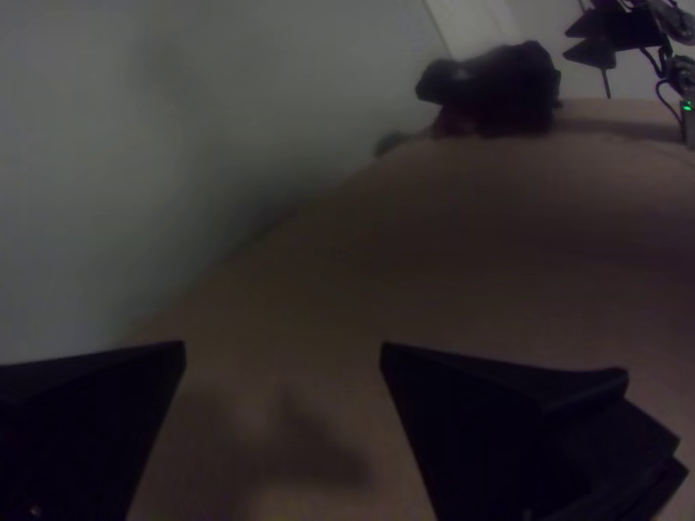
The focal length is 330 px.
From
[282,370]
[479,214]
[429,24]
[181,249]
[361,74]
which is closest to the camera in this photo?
[282,370]

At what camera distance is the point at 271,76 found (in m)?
0.67

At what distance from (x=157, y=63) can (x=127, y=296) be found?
1.605ft

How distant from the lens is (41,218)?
0.42 m

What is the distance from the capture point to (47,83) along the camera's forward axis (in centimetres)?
36.8

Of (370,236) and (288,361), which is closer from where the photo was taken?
(288,361)

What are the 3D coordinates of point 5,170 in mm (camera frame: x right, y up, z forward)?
(-618, 181, 351)

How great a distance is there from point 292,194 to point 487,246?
0.56 meters

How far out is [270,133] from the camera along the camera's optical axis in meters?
0.69

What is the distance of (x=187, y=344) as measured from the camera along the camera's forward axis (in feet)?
1.05

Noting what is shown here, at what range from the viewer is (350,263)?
34.5 cm

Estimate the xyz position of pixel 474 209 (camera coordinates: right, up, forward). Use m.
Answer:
(0.141, 0.055, 0.345)

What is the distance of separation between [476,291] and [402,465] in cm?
14.0

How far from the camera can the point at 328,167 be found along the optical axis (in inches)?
31.84

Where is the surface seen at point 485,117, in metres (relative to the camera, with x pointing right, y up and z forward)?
(0.278, 0.272, 0.568)

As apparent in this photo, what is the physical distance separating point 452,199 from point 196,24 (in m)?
0.63

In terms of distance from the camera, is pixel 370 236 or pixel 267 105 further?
pixel 267 105

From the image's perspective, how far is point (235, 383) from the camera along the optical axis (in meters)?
0.25

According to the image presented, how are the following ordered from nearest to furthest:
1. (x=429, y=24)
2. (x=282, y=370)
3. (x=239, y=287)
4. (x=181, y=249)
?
1. (x=282, y=370)
2. (x=239, y=287)
3. (x=181, y=249)
4. (x=429, y=24)

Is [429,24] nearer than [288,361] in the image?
No

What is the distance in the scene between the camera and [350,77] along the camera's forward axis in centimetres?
80.2

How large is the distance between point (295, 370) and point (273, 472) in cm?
8.5

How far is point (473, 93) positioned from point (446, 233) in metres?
0.40
